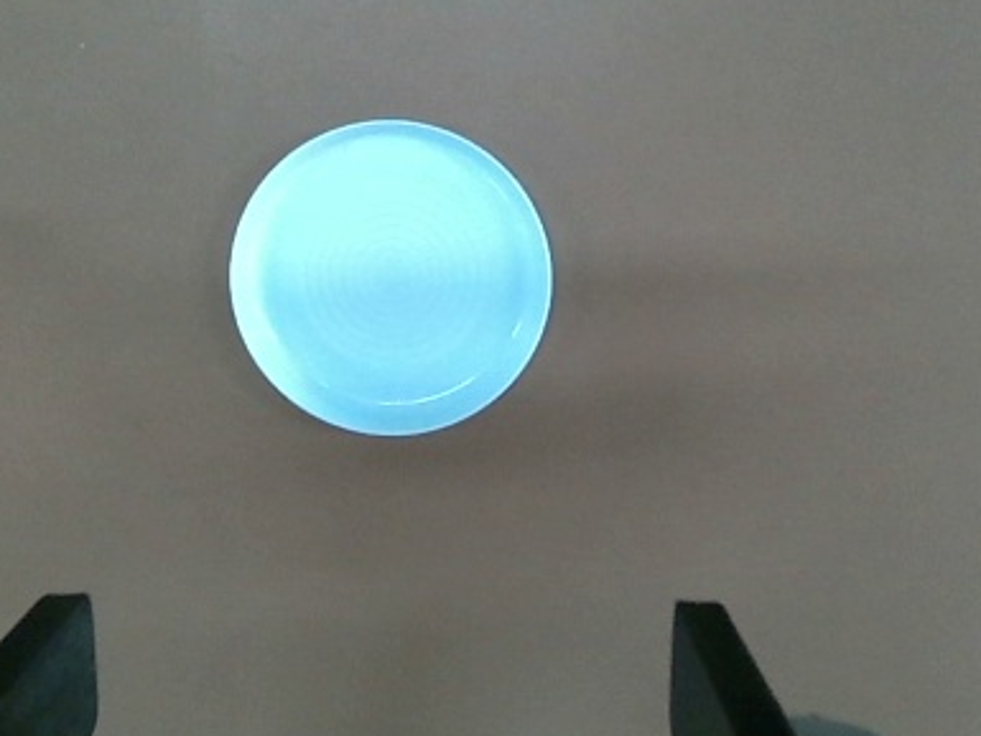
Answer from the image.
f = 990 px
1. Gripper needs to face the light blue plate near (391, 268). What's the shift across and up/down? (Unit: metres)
0.024 m to the left and 0.010 m up
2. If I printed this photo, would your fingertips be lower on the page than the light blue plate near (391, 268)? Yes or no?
yes
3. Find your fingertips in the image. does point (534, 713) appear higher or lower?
lower
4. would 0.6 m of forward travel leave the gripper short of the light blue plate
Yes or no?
no
